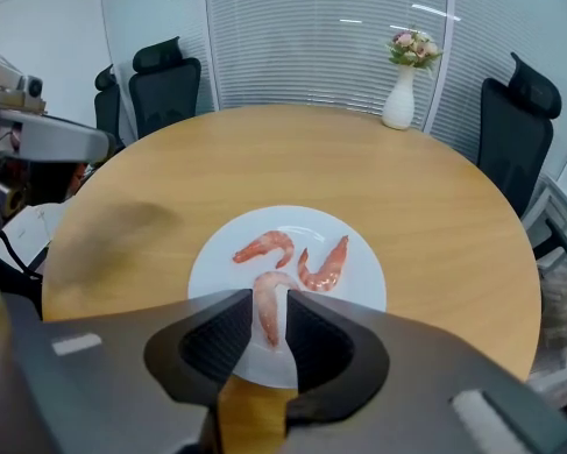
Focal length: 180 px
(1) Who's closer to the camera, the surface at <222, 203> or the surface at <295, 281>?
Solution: The surface at <295, 281> is closer.
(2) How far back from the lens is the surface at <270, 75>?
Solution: That's 0.657 meters.
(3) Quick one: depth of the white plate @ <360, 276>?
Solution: Somewhere near 0.132 meters.
